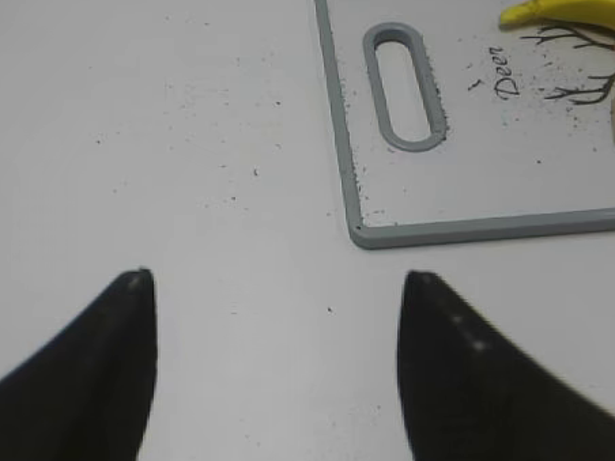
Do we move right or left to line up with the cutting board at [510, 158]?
right
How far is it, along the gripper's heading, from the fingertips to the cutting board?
10.3 in
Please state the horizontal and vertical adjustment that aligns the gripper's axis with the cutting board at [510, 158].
right by 5.4 in and down by 2.8 in
